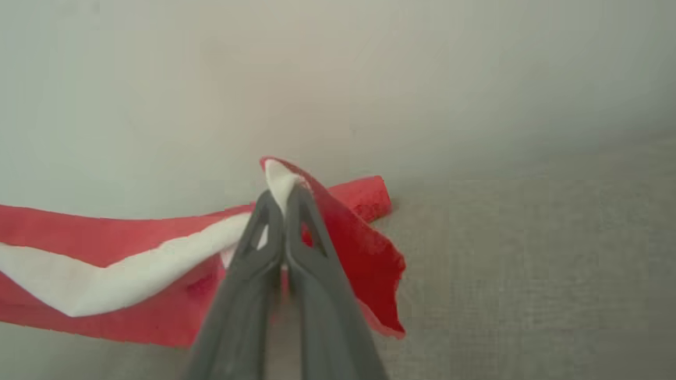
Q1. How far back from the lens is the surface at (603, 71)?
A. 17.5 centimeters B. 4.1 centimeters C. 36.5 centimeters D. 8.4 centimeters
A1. C.

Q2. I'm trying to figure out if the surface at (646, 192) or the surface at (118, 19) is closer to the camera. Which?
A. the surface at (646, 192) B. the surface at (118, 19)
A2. A.

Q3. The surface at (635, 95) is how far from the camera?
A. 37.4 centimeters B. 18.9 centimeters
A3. A.

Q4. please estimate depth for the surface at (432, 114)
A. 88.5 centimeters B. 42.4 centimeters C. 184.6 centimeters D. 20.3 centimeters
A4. B.

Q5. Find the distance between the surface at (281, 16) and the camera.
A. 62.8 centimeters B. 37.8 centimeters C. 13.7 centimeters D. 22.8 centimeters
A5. B.

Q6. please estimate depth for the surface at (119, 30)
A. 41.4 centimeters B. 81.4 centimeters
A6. A.

